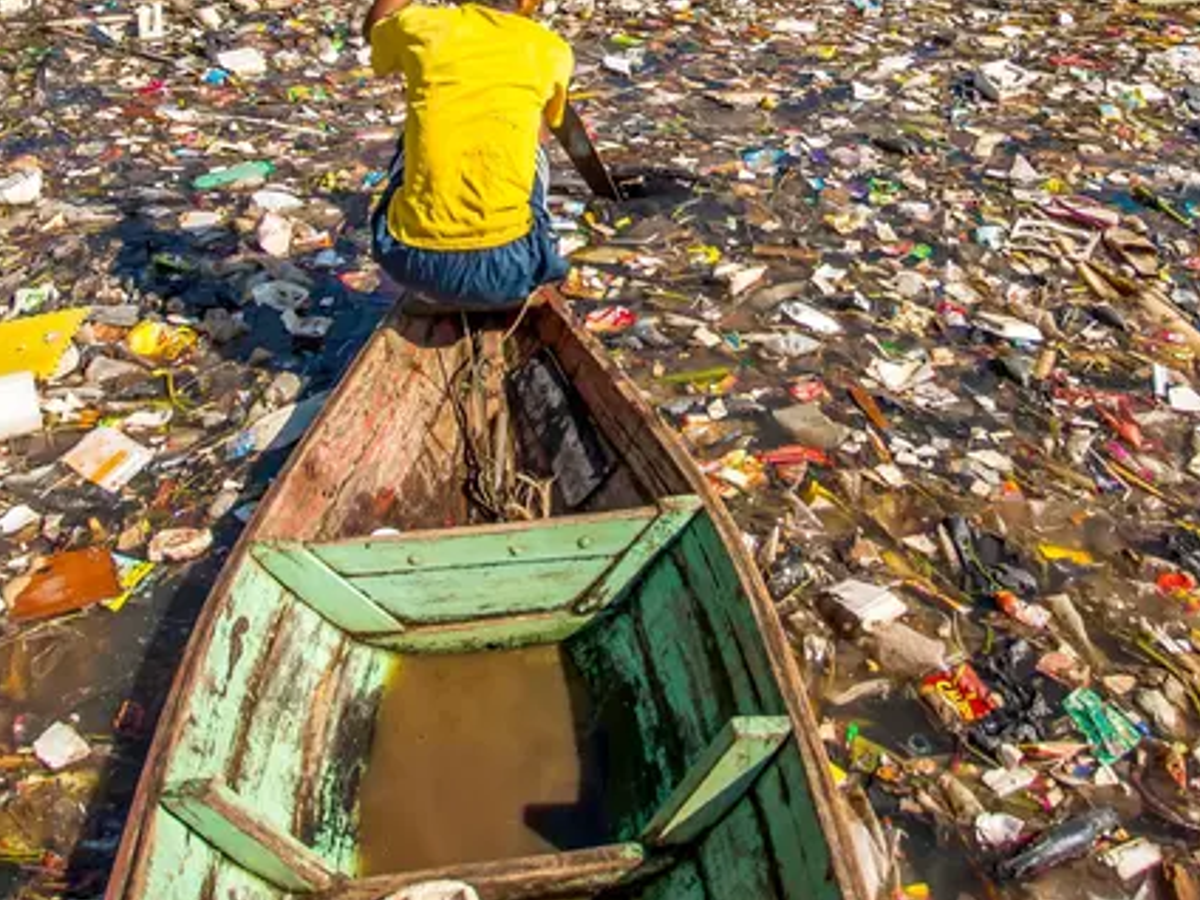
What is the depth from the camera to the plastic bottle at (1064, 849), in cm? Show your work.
Edges: (998, 876), (1116, 815)
Physical size parallel to the image plane: about 36.3 cm
Size in the image = sqrt((1116 - 998)^2 + (876 - 815)^2) = 133 px
Focal length: about 1190 px
Distance = focal length * physical size / size in the image = 1190 * 36.3 / 133 = 324.8 cm
